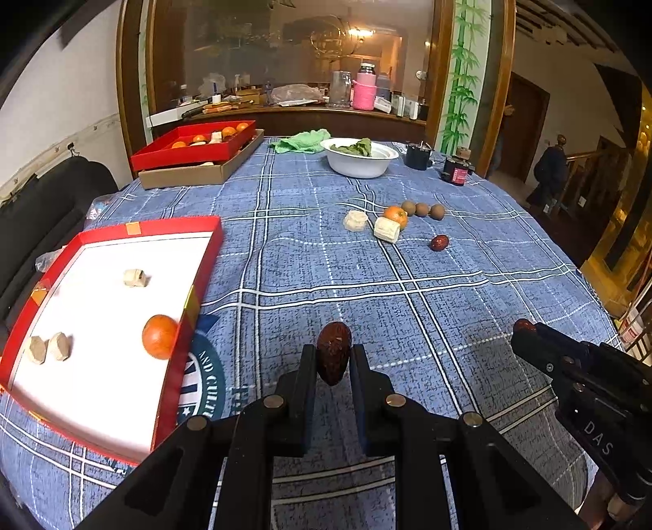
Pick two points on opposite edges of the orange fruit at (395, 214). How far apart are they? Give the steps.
True size ≈ 3.2 cm
Edge pixels: (386, 207), (406, 223)
Size in pixels = sqrt((406 - 386)^2 + (223 - 207)^2) = 26 px
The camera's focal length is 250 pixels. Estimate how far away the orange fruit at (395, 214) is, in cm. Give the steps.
Depth = focal length * true size / size in pixels = 250 * 3.2 / 26 = 30.8 cm
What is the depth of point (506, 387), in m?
0.163
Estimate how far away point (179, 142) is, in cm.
40.1
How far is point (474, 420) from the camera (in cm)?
6.2
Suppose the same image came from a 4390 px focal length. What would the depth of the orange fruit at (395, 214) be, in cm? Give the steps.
Depth = focal length * true size / size in pixels = 4390 * 3.2 / 26 = 540.3 cm
